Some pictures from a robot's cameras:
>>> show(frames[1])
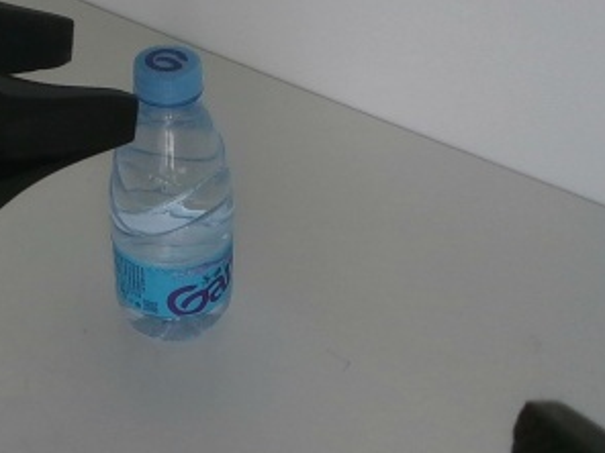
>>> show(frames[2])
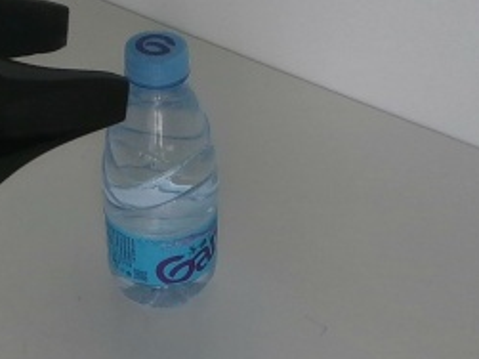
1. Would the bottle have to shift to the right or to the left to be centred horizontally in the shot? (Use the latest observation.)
right
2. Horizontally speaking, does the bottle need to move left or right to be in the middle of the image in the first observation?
right
